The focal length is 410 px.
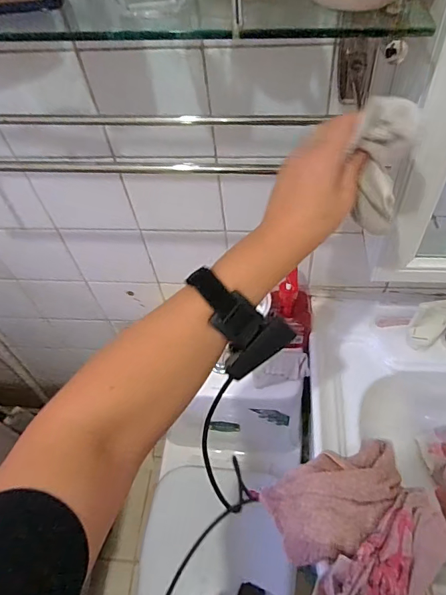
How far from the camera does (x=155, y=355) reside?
0.32 meters

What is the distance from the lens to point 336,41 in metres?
0.45

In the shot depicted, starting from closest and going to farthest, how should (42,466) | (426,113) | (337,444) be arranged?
1. (42,466)
2. (426,113)
3. (337,444)

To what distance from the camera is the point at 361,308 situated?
0.85m

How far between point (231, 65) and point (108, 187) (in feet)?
0.98

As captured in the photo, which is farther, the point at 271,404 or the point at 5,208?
the point at 271,404

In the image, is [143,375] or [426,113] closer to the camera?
[143,375]

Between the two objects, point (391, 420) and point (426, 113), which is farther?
point (391, 420)

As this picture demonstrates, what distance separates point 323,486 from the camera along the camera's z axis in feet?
2.17

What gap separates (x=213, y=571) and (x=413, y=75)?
988mm

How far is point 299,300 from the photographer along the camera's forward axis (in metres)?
0.82

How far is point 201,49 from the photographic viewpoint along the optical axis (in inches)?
18.74

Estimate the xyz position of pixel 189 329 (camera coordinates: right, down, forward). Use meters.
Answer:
(-0.024, 0.024, 0.322)

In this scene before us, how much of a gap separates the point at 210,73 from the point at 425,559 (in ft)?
2.39

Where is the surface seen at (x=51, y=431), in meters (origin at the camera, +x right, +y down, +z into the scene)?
(-0.115, 0.090, 0.294)

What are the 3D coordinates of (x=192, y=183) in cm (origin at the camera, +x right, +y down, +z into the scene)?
(-5.0, -19.6, 69.4)

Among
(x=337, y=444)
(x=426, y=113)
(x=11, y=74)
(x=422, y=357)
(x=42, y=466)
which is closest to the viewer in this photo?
(x=42, y=466)

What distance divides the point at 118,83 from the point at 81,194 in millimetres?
243

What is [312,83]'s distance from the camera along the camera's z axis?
0.49m

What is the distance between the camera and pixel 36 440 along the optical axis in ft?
0.96

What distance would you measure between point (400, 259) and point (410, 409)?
45.1 cm

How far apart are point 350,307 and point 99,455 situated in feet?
2.12
